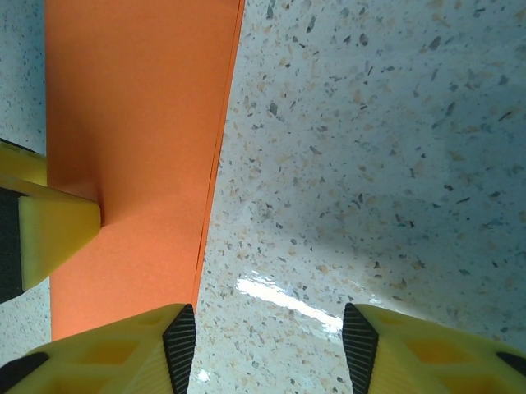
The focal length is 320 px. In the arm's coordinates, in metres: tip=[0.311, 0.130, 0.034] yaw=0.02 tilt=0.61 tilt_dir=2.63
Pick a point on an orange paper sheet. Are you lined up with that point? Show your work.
Orange paper sheet: at (140, 70)
Going straight down, the gripper lands at: (308, 284)
Gap right in the picture ≈ -0.074 m
Gap up in the picture ≈ 0.083 m
Picture right, in the arm's axes = (cos(yaw), sin(yaw)) = (cos(0.02), sin(0.02)) = (1.000, 0.020)
Picture up, in the arm's axes = (-sin(yaw), cos(yaw)) = (-0.020, 1.000)
Move = gap right × picture right + gap up × picture up = -0.074 × (1.000, 0.020) + 0.083 × (-0.020, 1.000) = (-0.076, 0.082) m
Goal = tip + move = (0.311, 0.130) + (-0.076, 0.082) = (0.235, 0.212) m
Length of the move = √((-0.076)² + 0.082²) = 0.112 m
Lined up (within 0.02 m)? 0.112 ≥ 0.02, so no
